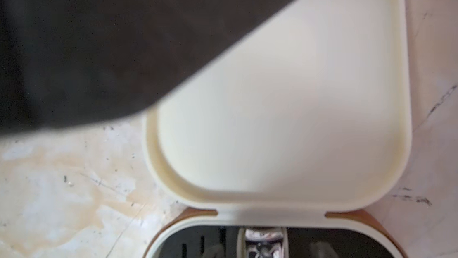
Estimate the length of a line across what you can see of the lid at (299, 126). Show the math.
Real size ~ 11.1 cm
Opposite edges: (191, 205), (407, 48)
Apparent size = sqrt((407 - 191)**2 + (205 - 48)**2) = 267 px
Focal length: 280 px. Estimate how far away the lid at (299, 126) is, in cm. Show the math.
Distance from the camera = focal length * real size / apparent size = 280 * 11.1 / 267 = 11.6 cm
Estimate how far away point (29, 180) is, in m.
0.134
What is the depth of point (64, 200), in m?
0.132
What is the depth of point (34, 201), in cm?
13.3
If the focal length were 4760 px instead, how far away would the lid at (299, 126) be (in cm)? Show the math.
Distance from the camera = focal length * real size / apparent size = 4760 * 11.1 / 267 = 197.9 cm
